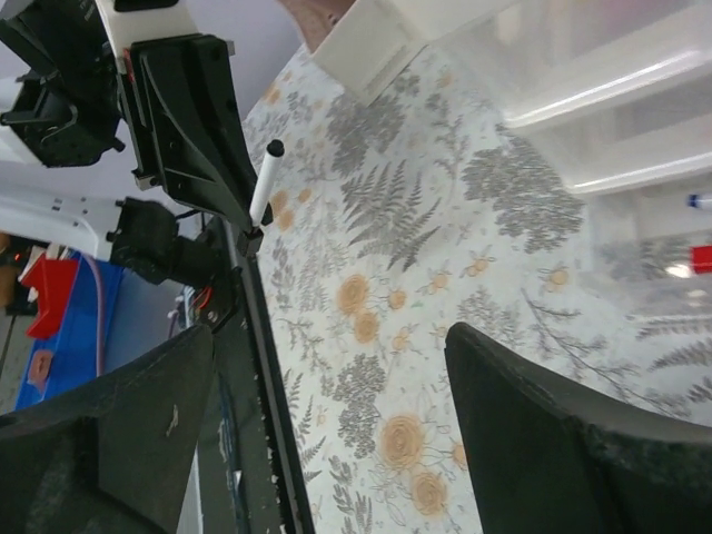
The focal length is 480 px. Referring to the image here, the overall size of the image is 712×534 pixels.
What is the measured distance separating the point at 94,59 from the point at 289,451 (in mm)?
361

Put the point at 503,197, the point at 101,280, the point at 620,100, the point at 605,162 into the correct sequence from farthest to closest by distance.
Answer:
the point at 101,280 > the point at 503,197 > the point at 605,162 > the point at 620,100

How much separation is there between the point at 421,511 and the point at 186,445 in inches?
10.25

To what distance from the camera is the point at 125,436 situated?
0.272 feet

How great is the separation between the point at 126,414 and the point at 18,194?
0.552m

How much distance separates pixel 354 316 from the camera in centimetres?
44.4

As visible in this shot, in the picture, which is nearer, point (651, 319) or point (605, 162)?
point (605, 162)

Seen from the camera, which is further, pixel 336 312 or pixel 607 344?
pixel 336 312

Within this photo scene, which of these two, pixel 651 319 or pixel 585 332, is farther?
pixel 585 332

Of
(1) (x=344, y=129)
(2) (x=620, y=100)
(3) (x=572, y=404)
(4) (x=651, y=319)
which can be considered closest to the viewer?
(3) (x=572, y=404)

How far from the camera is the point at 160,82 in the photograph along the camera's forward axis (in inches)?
11.21

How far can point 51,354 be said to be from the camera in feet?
2.653

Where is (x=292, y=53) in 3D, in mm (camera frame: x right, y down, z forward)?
(-107, -354, 795)

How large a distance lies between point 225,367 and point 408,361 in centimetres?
27.0

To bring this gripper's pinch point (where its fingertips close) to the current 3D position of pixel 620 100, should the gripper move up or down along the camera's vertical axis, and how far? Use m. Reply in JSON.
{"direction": "up", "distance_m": 0.083}

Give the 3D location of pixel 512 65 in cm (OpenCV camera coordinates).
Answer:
(5.9, -7.7, 18.6)

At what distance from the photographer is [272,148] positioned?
253mm

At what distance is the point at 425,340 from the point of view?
37.9cm

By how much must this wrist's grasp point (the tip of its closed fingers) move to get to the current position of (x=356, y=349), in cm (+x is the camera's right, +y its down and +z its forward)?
(0.8, 5.4, 27.9)

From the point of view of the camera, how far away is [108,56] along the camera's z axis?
337mm

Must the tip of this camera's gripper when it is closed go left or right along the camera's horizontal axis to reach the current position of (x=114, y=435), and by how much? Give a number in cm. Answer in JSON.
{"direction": "left", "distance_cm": 3.3}

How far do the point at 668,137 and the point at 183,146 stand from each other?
27.5 cm

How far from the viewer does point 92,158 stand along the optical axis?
0.405m

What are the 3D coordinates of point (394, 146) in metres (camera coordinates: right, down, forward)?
(0.038, -0.122, 0.491)

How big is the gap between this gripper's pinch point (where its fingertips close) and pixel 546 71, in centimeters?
13.5

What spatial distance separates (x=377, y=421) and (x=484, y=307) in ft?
0.408

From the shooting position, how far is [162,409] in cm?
10.1
